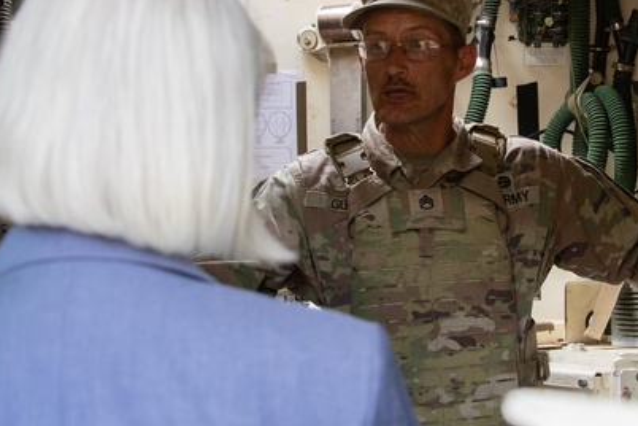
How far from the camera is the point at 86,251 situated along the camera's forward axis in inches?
50.4

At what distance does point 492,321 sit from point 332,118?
1.39 metres

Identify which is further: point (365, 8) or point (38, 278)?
point (365, 8)

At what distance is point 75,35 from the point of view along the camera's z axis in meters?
1.28

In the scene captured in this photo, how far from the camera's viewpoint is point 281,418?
48.8 inches

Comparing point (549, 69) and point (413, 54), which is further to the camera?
point (549, 69)

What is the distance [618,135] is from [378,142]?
4.43 feet

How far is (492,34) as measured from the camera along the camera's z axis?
4.38m

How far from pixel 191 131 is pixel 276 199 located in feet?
6.87

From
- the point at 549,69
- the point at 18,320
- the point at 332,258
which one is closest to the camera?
the point at 18,320

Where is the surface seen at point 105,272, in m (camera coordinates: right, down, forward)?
(-0.25, 0.07, 1.27)

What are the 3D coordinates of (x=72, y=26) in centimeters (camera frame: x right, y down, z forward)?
(-29, -22, 129)

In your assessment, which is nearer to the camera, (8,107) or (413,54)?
(8,107)

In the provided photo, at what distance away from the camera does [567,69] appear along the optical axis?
4468 millimetres

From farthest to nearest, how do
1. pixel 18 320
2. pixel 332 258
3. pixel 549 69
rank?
pixel 549 69
pixel 332 258
pixel 18 320

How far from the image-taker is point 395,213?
3296 mm

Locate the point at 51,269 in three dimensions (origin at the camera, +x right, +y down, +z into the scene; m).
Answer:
(-0.31, 0.07, 1.27)

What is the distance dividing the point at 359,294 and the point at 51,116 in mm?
2073

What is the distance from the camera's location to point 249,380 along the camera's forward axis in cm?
124

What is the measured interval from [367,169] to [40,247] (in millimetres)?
2118

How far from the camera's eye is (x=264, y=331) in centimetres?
126

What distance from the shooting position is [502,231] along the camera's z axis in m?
3.32

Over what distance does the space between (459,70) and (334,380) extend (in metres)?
2.42
